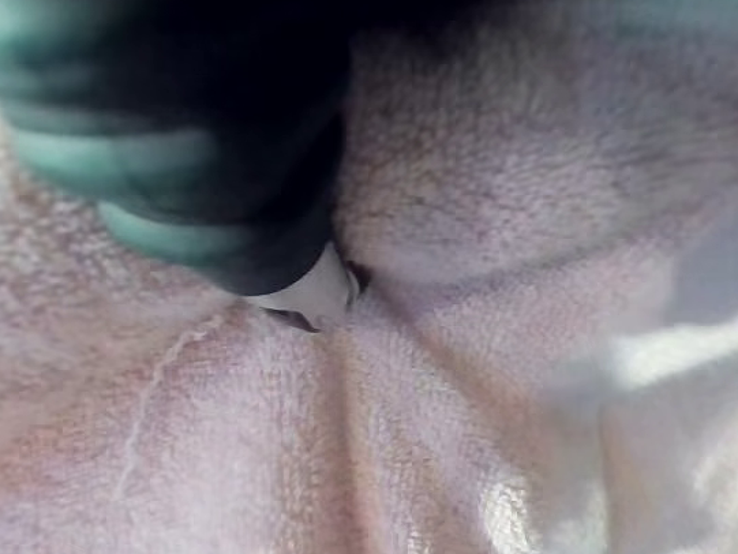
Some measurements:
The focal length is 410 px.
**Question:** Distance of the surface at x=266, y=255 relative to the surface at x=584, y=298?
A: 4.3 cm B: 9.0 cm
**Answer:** B

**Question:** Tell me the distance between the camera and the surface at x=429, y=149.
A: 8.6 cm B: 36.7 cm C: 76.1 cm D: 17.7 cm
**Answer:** A

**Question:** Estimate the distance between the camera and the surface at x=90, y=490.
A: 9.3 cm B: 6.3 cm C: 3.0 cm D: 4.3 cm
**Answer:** A

